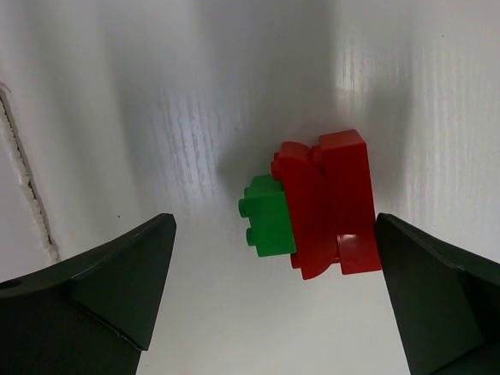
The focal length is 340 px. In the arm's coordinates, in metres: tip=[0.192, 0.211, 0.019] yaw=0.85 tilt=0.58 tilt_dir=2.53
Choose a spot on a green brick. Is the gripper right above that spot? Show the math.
Green brick: at (270, 219)
Where the gripper would land: (274, 216)
Gap right in the picture ≈ -0.002 m
Gap up in the picture ≈ -0.002 m
Picture right, in the arm's axes = (cos(yaw), sin(yaw)) = (cos(0.85), sin(0.85)) = (0.660, 0.751)
Picture up, in the arm's axes = (-sin(yaw), cos(yaw)) = (-0.751, 0.660)
Move = gap right · picture right + gap up · picture up = -0.002 · (0.660, 0.751) + (-0.002) · (-0.751, 0.660) = (0.000, -0.003) m
Goal = tip + move = (0.192, 0.211) + (0.000, -0.003) = (0.192, 0.208) m
Length of the move = √(0.000² + (-0.003)²) = 0.003 m
Lined up (within 0.02 m)? 0.003 < 0.02, so yes
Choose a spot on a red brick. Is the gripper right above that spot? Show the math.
Red brick: at (334, 196)
Where the gripper would land: (274, 216)
Gap right in the picture ≈ 0.027 m
Gap up in the picture ≈ 0.010 m
Picture right, in the arm's axes = (cos(yaw), sin(yaw)) = (cos(0.85), sin(0.85)) = (0.660, 0.751)
Picture up, in the arm's axes = (-sin(yaw), cos(yaw)) = (-0.751, 0.660)
Move = gap right · picture right + gap up · picture up = 0.027 · (0.660, 0.751) + 0.010 · (-0.751, 0.660) = (0.010, 0.027) m
Goal = tip + move = (0.192, 0.211) + (0.010, 0.027) = (0.202, 0.238) m
Length of the move = √(0.010² + 0.027²) = 0.029 m
Lined up (within 0.02 m)? 0.029 ≥ 0.02, so no
